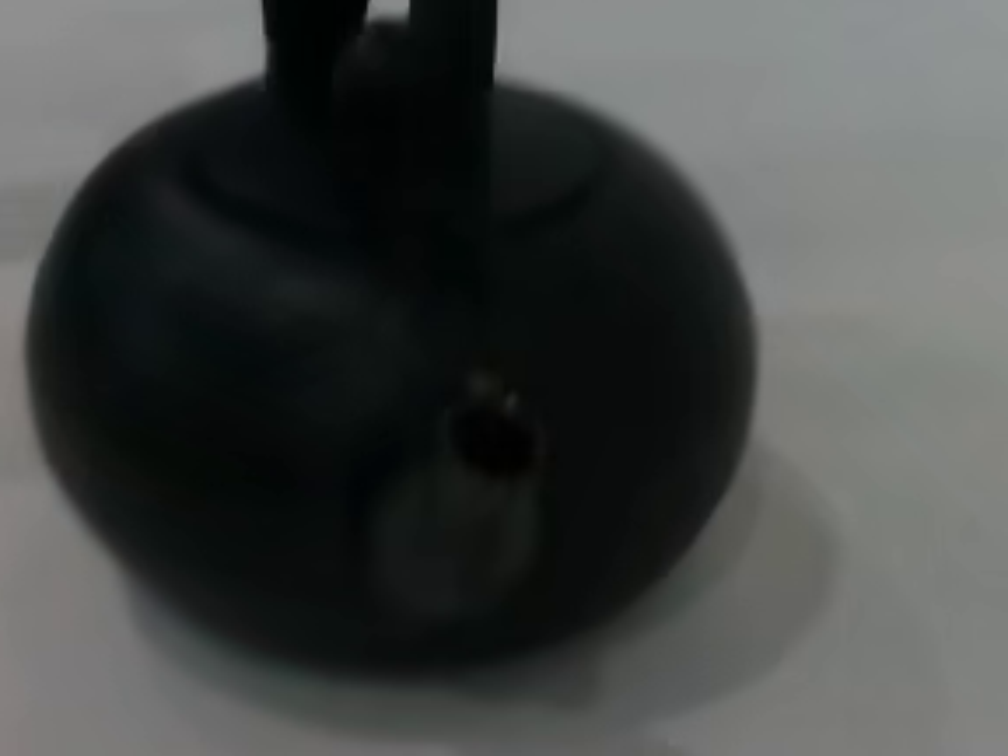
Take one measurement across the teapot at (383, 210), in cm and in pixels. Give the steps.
Actual size ≈ 11.3 cm
Edges: (185, 106), (751, 405)
Apparent size = √((751 - 185)² + (405 - 106)²) = 640 px
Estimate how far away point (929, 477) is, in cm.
45.6
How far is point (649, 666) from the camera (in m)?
0.394
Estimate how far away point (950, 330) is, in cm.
51.5
